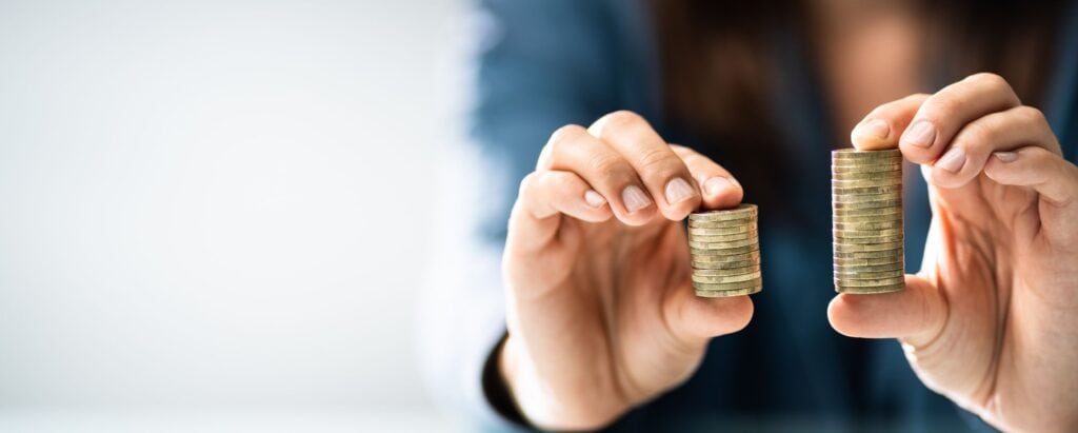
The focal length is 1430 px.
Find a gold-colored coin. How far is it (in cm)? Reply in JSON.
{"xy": [865, 182], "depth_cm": 44.2}
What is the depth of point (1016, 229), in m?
0.464
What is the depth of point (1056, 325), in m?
0.467
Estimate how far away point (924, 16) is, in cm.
66.8
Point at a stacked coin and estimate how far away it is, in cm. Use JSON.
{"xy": [867, 220], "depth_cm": 44.7}
